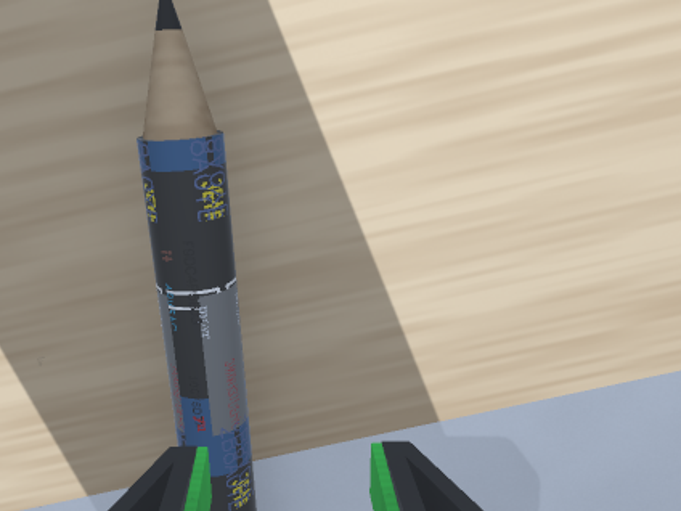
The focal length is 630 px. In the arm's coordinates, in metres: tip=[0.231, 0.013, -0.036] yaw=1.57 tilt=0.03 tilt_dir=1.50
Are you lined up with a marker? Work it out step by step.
Marker: at (199, 293)
Where the gripper would land: (279, 340)
Error right in the image ≈ -0.017 m
Error up in the image ≈ 0.021 m
Image right, in the arm's axes = (cos(yaw), sin(yaw)) = (cos(1.57), sin(1.57)) = (0.001, 1.000)
Image up, in the arm's axes = (-sin(yaw), cos(yaw)) = (-1.000, 0.001)
Move = error right · image right + error up · image up = -0.017 · (0.001, 1.000) + 0.021 · (-1.000, 0.001) = (-0.021, -0.017) m
Target = tip + move = (0.231, 0.013) + (-0.021, -0.017) = (0.210, -0.004) m
Length of the move = √((-0.021)² + (-0.017)²) = 0.027 m
Lined up (within 0.02 m)? 0.027 ≥ 0.02, so no
